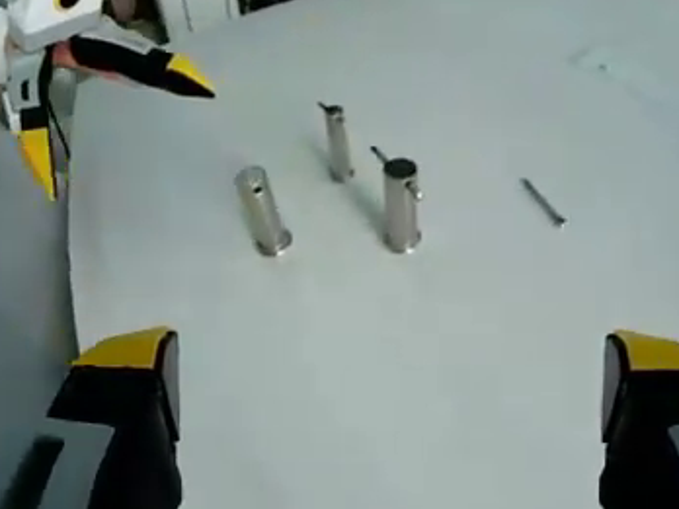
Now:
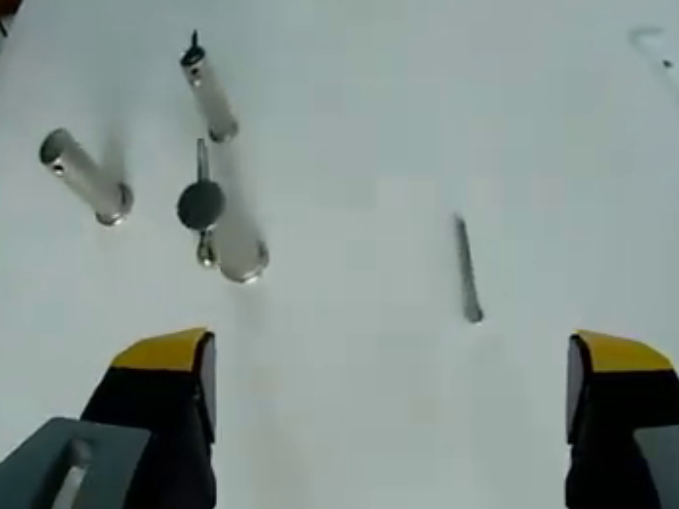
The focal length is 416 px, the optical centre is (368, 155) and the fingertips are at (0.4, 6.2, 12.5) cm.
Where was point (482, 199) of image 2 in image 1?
[532, 164]
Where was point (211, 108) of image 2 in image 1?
[343, 150]
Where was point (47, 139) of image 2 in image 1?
[241, 172]
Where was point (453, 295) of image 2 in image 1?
[542, 216]
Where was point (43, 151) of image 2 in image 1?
[241, 181]
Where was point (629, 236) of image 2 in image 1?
[627, 161]
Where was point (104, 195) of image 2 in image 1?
[275, 227]
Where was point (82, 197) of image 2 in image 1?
[255, 232]
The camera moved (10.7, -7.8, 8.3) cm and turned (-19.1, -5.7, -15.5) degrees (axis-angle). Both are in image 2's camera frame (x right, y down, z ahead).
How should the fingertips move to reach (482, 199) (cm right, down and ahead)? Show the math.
Same point in image 1: (532, 164)
Lens distortion: small
Without the rotation = (532, 164) rotated by (19.1, 5.7, 15.5) degrees = (598, 74)
Parallax in y = 74 − 199 = -125 px
Pixels from centre = 74 − 155 = -81 px
Depth = (focal length × move down − pixels from centre × move ahead) ÷ parallax = (416 × (-7.8) − (-81) × 8.3) ÷ (-125) = (-3244.8 − (-672.3)) ÷ (-125) = -2572.5 ÷ (-125) = 20.6 cm
Right of the camera ≈ 5.8 cm
Down from the camera ≈ 2.3 cm
From the fingertips = (right, down, depth) − fingertips = (5.8, 2.3, 20.6) − (0.4, 6.2, 12.5) = (5.4, -3.9, 8.1) cm
Would the fingertips close on that exact spot? no
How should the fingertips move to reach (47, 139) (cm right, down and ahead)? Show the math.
Same point in image 1: (241, 172)
Lens distortion: too large to triangulate
Estimated depth ≈ 14.9 cm
Right of the camera ≈ -14.8 cm
Down from the camera ≈ -0.8 cm
From the fingertips = (right, down, depth) − fingertips = (-14.8, -0.8, 14.9) − (0.4, 6.2, 12.5) = (-15.2, -7.0, 2.4) cm
Would the fingertips close on that exact spot? no
